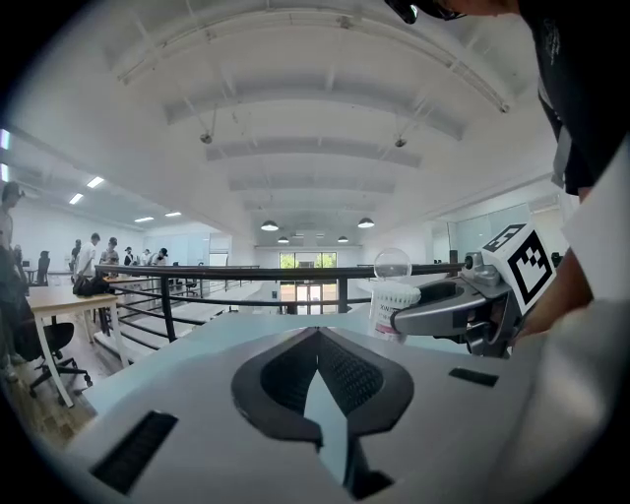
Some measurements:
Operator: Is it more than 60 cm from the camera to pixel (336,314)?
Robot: yes
